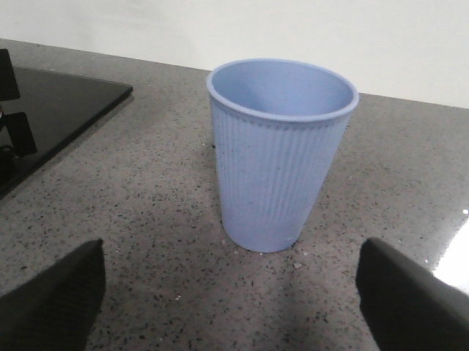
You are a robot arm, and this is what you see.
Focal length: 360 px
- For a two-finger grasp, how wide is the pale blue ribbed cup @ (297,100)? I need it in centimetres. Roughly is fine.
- 7 cm.
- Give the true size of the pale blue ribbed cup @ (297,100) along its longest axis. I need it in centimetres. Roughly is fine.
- 11 cm.
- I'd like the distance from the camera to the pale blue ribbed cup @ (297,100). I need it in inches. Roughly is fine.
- 9 in.
